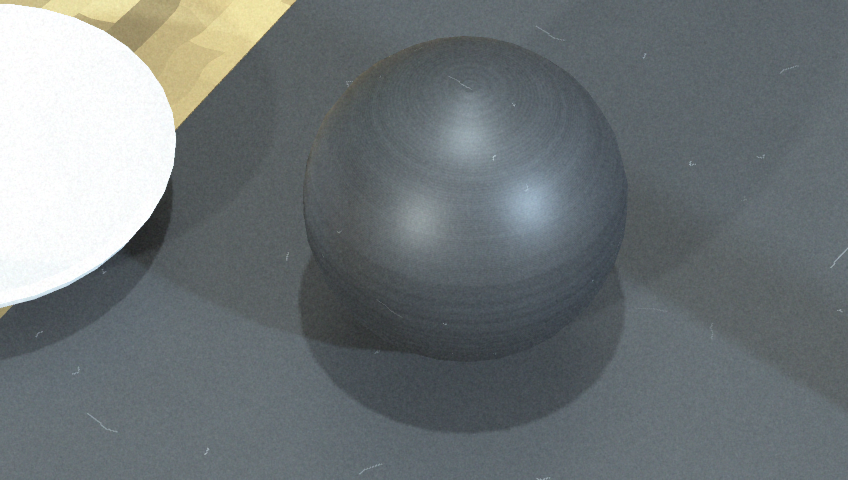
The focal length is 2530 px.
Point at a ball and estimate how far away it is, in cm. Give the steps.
Pixel: (465, 199)
Edge pixels: (465, 36), (465, 361)
Span in the image = 361 - 36 = 325 px
True span ≈ 6.5 cm
Distance from the camera = focal length * true span / span in the image = 2530 * 6.5 / 325 = 50.6 cm
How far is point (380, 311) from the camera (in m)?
0.503
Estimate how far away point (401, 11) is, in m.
0.603
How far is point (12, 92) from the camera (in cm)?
57.5
